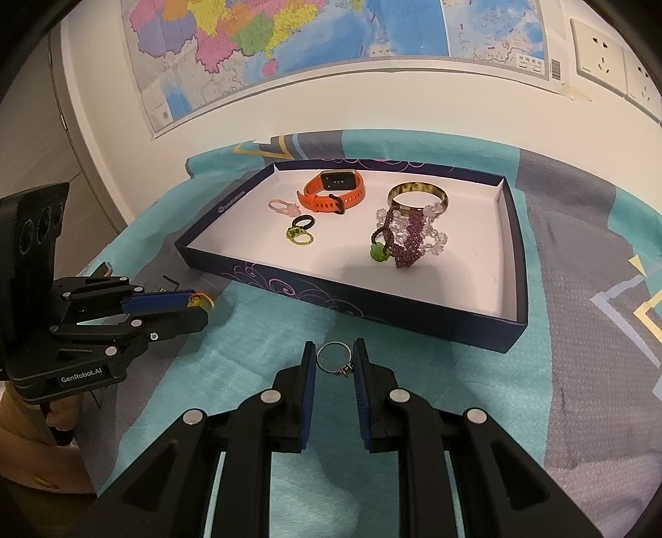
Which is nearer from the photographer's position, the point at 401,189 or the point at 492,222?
the point at 492,222

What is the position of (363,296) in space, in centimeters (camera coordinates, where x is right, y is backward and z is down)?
(1.7, -14.2, 0.6)

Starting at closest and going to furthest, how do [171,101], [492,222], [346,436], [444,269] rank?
1. [346,436]
2. [444,269]
3. [492,222]
4. [171,101]

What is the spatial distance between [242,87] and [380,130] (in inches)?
10.77

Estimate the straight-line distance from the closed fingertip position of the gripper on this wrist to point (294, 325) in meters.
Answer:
0.05

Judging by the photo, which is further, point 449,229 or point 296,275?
point 449,229

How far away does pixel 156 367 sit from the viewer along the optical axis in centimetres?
16.2

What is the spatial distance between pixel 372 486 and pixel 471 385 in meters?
0.07

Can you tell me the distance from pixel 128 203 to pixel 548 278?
157.6 centimetres

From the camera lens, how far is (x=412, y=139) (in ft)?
0.95

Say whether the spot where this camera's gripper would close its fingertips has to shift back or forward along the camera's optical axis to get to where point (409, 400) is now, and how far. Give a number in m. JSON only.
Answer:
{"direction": "back", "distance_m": 0.054}

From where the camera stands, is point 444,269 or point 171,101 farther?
point 171,101

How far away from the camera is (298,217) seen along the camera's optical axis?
0.25 meters

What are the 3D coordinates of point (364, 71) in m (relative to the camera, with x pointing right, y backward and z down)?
(0.043, -0.255, -0.296)

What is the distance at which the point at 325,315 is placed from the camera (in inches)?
6.66

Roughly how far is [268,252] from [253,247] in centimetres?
2.3

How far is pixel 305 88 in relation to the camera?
0.31 metres

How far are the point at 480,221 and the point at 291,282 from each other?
179 mm

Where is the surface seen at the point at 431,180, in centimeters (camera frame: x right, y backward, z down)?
(10.7, -24.4, -11.5)

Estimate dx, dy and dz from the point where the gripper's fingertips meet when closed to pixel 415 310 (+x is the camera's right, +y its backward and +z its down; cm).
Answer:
(4.3, -0.1, -2.4)

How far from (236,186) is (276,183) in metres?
0.08

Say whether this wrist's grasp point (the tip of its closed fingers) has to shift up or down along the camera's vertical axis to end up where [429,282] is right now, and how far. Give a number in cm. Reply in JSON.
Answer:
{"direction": "up", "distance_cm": 3.9}

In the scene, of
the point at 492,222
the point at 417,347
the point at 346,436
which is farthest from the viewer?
the point at 492,222

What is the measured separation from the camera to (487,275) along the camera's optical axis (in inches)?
6.42

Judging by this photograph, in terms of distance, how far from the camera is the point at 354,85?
27.8 cm

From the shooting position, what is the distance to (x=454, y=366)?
127mm

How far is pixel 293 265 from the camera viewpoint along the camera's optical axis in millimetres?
208
